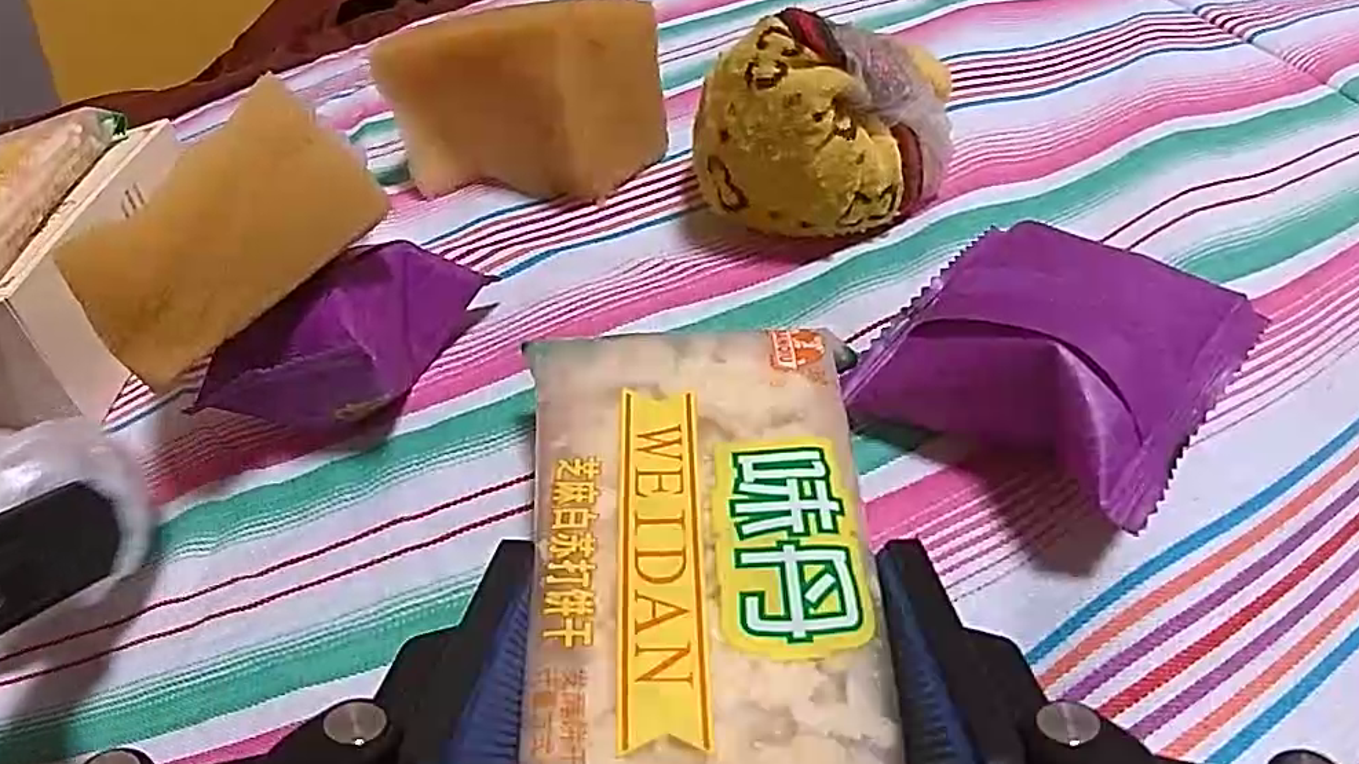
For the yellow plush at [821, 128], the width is 6.1 centimetres.
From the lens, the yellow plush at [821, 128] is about 17.7 centimetres away.
